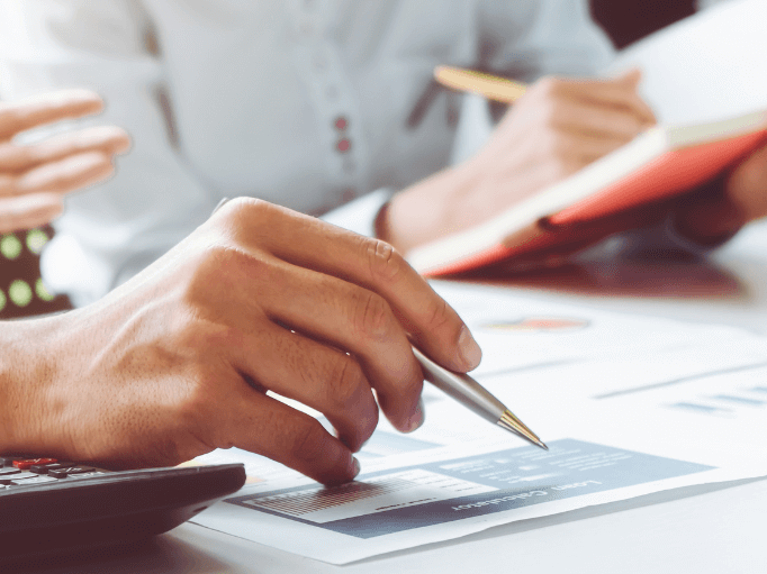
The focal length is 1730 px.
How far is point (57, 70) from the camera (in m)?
1.106
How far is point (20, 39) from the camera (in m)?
1.127
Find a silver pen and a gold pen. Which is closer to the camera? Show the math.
Silver pen: at (466, 391), depth: about 54.4 cm
Gold pen: at (479, 83), depth: about 96.1 cm
Compare the depths: 54.4 < 96.1
Closer to the camera: silver pen
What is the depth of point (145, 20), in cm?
120.3
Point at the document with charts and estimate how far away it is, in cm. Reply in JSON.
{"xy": [468, 492], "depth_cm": 54.0}
